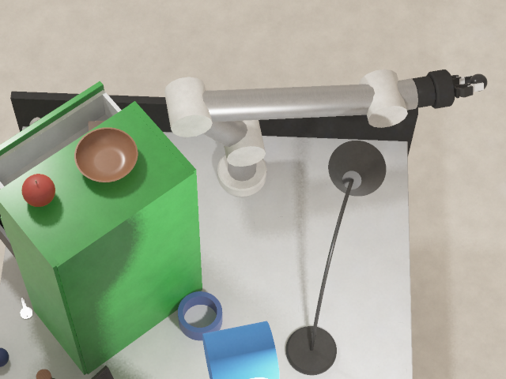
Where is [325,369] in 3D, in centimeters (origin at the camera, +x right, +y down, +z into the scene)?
(15.9, 39.6, 283.6)

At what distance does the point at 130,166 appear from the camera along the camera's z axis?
7.956 feet

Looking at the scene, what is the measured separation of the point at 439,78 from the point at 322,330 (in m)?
0.62

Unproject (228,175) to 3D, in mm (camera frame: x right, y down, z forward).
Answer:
(-59, -33, 3041)

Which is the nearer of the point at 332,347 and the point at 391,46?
the point at 332,347

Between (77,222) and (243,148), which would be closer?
(77,222)

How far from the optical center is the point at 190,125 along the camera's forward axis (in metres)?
2.75

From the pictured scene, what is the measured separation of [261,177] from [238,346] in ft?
2.81

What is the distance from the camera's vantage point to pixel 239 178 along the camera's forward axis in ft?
9.93

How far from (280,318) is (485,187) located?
113.9cm

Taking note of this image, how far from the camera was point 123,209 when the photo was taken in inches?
94.50

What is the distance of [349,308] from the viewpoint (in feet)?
9.59

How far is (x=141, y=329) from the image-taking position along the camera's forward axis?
2.86 meters

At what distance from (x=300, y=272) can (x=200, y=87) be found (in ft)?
1.67

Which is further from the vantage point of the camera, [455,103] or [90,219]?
[455,103]

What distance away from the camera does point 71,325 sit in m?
2.59

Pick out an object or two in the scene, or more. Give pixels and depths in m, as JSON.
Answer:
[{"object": "bowl", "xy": [106, 155], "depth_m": 2.451}]

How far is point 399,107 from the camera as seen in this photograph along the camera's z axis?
2.81 metres
